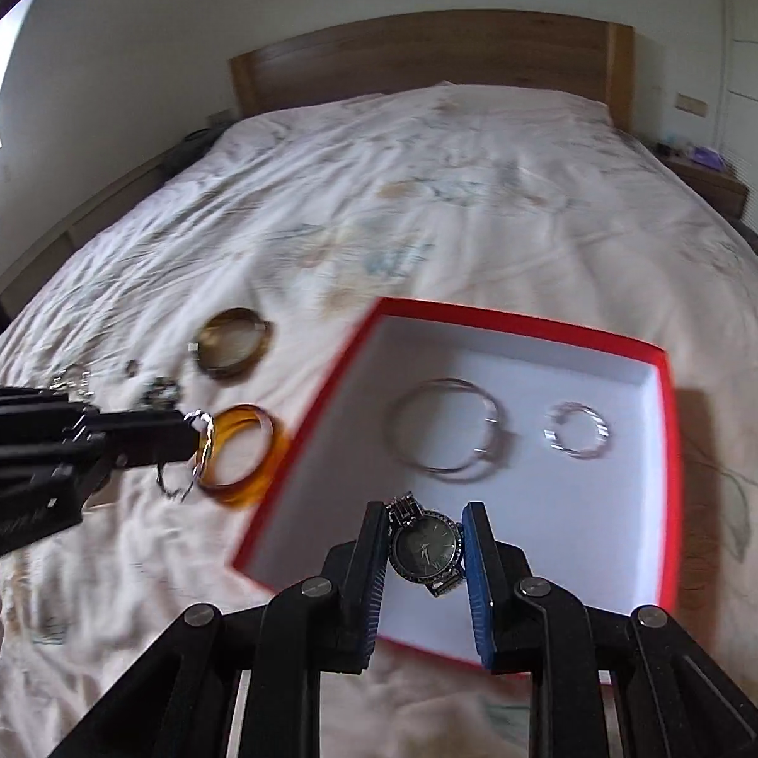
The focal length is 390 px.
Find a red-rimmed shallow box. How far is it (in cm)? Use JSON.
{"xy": [595, 525], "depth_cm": 19.8}
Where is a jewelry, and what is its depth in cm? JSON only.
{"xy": [557, 418], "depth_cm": 24.2}
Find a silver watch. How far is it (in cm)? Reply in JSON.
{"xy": [427, 542], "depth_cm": 11.5}
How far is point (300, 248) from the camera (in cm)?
41.7
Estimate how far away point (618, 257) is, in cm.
33.8
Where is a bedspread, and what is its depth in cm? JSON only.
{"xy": [508, 198], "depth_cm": 45.9}
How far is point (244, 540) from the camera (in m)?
0.168
